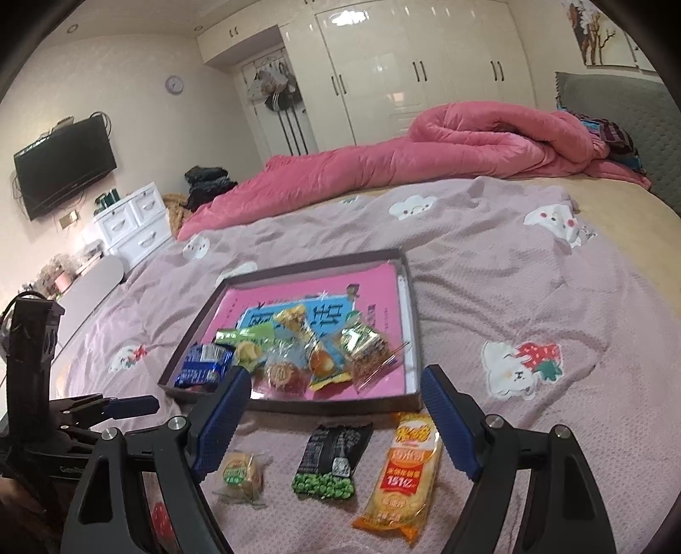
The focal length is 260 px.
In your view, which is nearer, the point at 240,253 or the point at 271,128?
the point at 240,253

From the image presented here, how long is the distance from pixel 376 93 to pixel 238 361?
2634mm

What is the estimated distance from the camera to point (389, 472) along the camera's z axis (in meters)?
0.144

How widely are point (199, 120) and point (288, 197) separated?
236.7cm

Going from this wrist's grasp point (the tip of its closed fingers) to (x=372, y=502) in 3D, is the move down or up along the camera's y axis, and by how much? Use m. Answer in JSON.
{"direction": "down", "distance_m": 0.099}

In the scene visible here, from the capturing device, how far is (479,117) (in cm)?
63.6

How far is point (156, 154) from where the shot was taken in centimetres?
156.2

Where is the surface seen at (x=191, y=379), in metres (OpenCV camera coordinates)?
(-0.161, 0.089, 0.246)

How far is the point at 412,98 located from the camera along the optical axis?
185.8cm

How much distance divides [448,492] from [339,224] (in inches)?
17.71

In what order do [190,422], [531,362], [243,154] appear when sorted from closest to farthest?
[190,422] < [531,362] < [243,154]

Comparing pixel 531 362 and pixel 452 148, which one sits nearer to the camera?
pixel 531 362

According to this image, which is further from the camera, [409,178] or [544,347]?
[409,178]

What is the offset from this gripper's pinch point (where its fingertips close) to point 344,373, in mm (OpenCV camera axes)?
(6, 34, 111)

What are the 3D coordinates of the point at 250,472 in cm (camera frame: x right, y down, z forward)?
(-6.9, 13.9, 16.6)

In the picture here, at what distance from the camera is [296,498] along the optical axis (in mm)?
159

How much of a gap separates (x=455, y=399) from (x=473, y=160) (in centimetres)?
74.9

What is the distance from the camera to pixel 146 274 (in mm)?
559

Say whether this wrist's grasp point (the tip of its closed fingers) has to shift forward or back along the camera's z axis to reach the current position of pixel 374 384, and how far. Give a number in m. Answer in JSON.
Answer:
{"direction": "forward", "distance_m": 0.099}

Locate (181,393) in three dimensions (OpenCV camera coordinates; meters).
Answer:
(-0.176, 0.108, 0.244)

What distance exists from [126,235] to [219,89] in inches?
91.79

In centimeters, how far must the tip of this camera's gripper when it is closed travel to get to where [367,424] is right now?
10.1

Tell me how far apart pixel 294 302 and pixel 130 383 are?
30.3cm

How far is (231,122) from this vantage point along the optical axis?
8.050 feet

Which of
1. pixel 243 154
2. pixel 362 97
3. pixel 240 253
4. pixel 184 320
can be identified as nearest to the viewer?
pixel 184 320

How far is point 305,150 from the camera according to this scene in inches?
117.66

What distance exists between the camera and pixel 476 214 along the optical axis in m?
0.399
